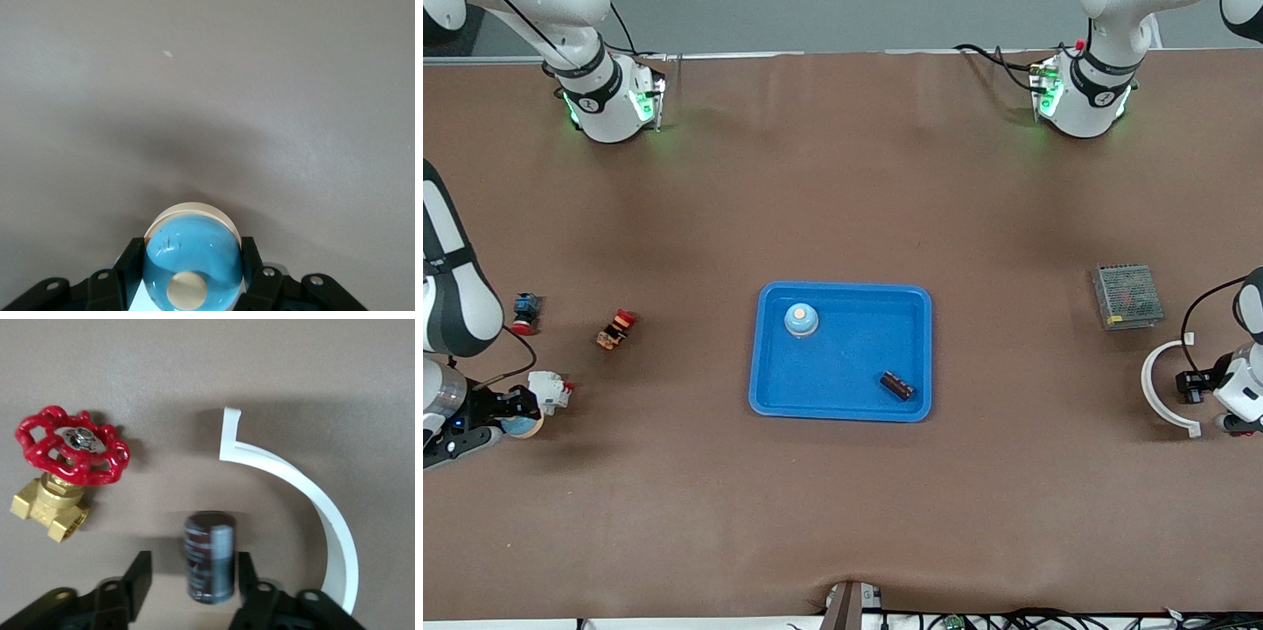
Please determine how far apart pixel (380,219) and the blue bell at (191,263) are.
=> 164mm.
Range to the blue bell at (191,263)?
=> 126mm.
I need to know which of pixel (12,265) and pixel (380,219) is farther from the camera.
=> Pixel (12,265).
How far does the camera sit from pixel (1,140)?
=> 224mm.
Range to pixel (382,201)?
=> 199mm.
Does pixel (128,154) fall at a range of less than 320mm from the camera?
=> Yes.
Is pixel (189,274) located more distant from the camera compared to pixel (306,233)?
=> No.
